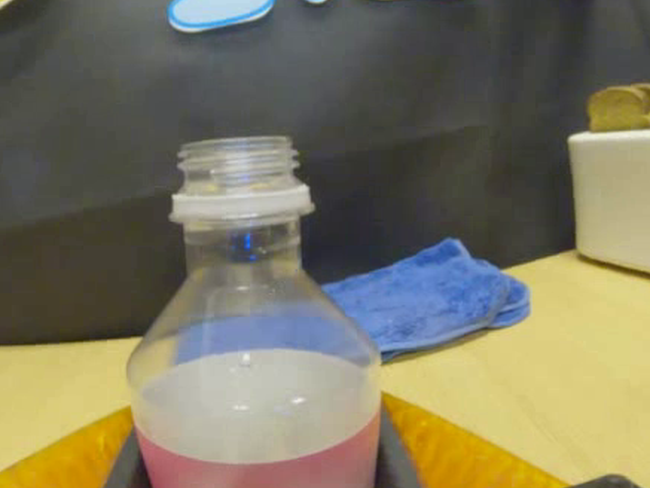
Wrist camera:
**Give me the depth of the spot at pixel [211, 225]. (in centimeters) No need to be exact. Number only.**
10

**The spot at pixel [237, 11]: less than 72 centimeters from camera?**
yes

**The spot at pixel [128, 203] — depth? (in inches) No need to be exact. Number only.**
19

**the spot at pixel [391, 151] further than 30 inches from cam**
no

